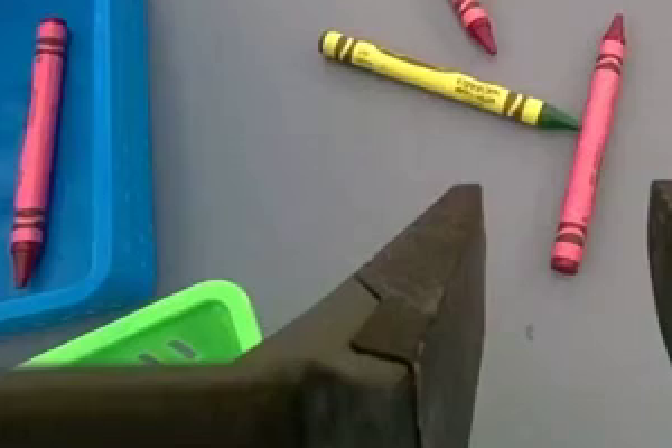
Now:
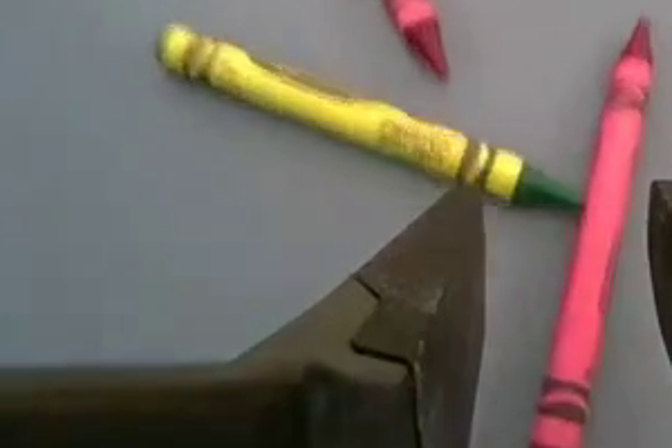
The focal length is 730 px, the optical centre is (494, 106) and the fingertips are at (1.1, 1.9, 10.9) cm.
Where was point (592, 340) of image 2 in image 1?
[587, 200]
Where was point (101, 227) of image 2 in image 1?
[296, 148]
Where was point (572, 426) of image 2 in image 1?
[575, 246]
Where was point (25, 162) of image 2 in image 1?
[249, 113]
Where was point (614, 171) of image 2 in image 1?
[600, 107]
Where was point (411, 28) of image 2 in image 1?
[471, 24]
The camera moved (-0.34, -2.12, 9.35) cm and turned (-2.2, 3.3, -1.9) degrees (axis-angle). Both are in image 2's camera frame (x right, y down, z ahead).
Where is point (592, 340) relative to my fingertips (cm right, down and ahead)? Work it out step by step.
Match in image 1: (587, 200)
Lens distortion: small
Corrected for the turn = (587, 200) rotated by (2.2, -3.3, 1.9) degrees = (542, 173)
Parallax in y = 173 - 340 = -167 px
Pixels from centre = 173 - 106 = 67 px
Depth = (focal length × move down - pixels from centre × move ahead) / parallax = (730 × (-2.12) - 67 × 9.35) / (-167) = (-1547.6 - 626.45) / (-167) = -2174.05 / (-167) = 13.0 cm
Right of the camera = (x - centre x) × depth / focal length = (592 - 494) × 13.0 / 730 = 1.7 cm
Down from the camera = (y - centre y) × depth / focal length = (340 - 106) × 13.0 / 730 = 4.2 cm
Offset = (right, down, depth) - fingertips = (1.7, 4.2, 13.0) - (1.1, 1.9, 10.9) = (0.6, 2.3, 2.1) cm
Between the fingers? no
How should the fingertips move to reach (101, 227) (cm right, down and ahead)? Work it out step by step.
Match in image 1: (296, 148)
Lens distortion: small
Corrected for the turn = (296, 148) rotated by (2.2, -3.3, 1.9) degrees = (250, 113)
Parallax in x = 250 - 101 = 149 px
Pixels from centre = 250 - 494 = -244 px
Depth = (focal length × move right - pixels from centre × move ahead) / parallax = (730 × (-0.34) - (-244) × 9.35) / 149 = (-248.2 - (-2281.4)) / 149 = 2033.2 / 149 = 13.6 cm
Right of the camera = (x - centre x) × depth / focal length = (101 - 494) × 13.6 / 730 = -7.3 cm
Down from the camera = (y - centre y) × depth / focal length = (227 - 106) × 13.6 / 730 = 2.3 cm
Offset = (right, down, depth) - fingertips = (-7.3, 2.3, 13.6) - (1.1, 1.9, 10.9) = (-8.4, 0.4, 2.7) cm
Between the fingers? no
